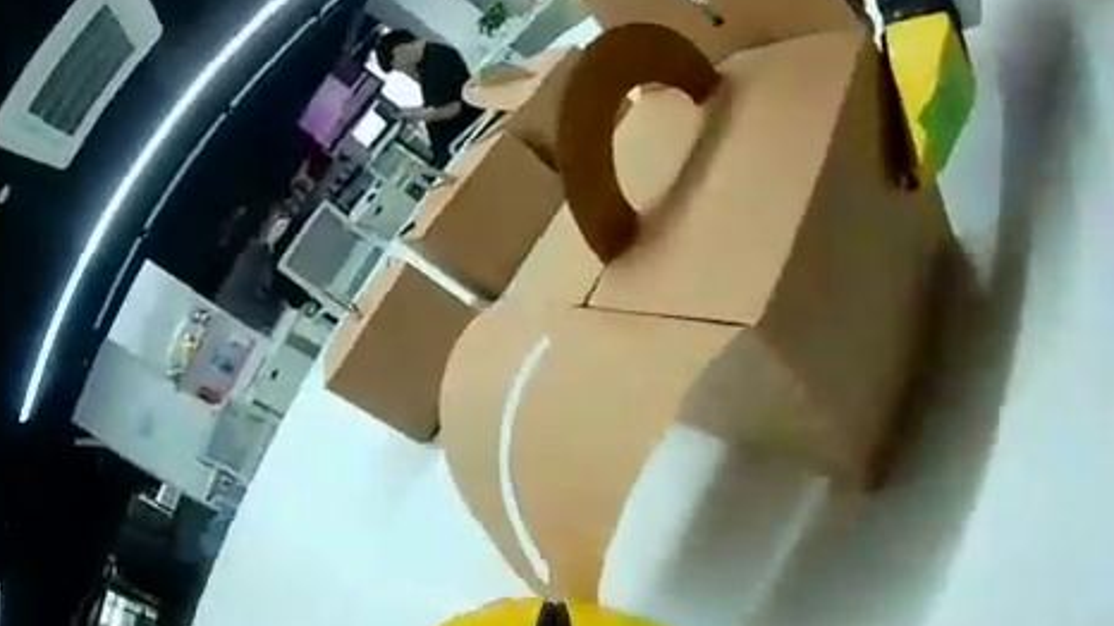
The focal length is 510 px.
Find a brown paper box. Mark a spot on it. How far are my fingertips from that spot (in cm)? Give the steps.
Where the fingertips would meet: at (530, 566), depth ≈ 12.4 cm
Brown paper box: at (388, 352), depth ≈ 31.5 cm
Forward = object depth - fingertip depth = 31.5 - 12.4 = 19.1 cm
Right of the fingertips ≈ -9.5 cm
Down from the fingertips ≈ -6.3 cm
Distance = √(forward² + right² + down²) = √(19.1² + (-9.5)² + (-6.3)²) = 22.2 cm
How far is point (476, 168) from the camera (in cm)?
31.9
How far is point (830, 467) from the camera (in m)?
0.124
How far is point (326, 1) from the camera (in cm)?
381.7
